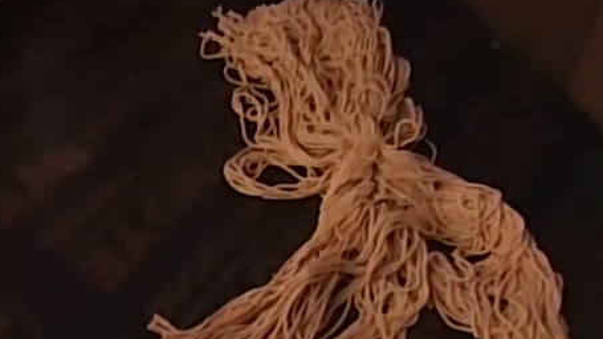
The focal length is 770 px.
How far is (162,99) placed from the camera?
21.68 inches

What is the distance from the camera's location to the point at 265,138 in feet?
1.734

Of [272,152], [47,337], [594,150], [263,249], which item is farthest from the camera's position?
[594,150]

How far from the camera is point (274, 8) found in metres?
0.637

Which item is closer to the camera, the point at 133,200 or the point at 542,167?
the point at 133,200

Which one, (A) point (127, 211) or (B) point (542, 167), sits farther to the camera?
(B) point (542, 167)

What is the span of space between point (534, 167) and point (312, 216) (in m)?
0.173

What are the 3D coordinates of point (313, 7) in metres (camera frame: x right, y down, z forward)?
(0.009, -0.130, 0.631)

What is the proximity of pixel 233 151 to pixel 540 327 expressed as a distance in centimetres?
22.0

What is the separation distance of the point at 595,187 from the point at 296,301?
0.239 metres

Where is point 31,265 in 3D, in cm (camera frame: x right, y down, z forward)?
(-15.8, 5.6, 43.9)

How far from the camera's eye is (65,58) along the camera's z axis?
0.573 m

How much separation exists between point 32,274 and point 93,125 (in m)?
0.129

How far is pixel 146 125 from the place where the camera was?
1.729ft

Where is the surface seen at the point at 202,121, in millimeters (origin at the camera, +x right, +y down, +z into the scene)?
(-70, -34, 539)

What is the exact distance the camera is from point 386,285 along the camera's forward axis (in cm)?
45.1

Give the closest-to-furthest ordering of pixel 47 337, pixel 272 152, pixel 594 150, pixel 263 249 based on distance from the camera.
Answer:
pixel 47 337
pixel 263 249
pixel 272 152
pixel 594 150

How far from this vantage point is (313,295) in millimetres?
428

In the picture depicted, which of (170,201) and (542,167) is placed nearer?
(170,201)

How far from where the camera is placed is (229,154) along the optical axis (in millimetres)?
521

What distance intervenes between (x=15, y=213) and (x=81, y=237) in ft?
0.155

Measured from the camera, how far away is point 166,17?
622mm

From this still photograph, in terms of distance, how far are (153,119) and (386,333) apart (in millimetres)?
220
